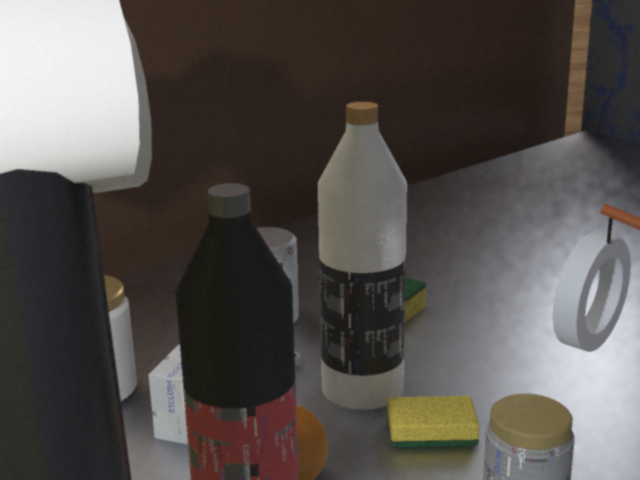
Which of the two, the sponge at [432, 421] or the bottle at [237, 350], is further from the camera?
That would be the sponge.

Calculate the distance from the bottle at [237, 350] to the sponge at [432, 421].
0.304 meters or so.

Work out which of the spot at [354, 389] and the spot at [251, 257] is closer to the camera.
the spot at [251, 257]

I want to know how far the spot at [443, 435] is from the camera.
0.922 meters from the camera.

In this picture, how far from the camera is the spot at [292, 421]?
The spot at [292, 421] sits about 0.746 meters away.

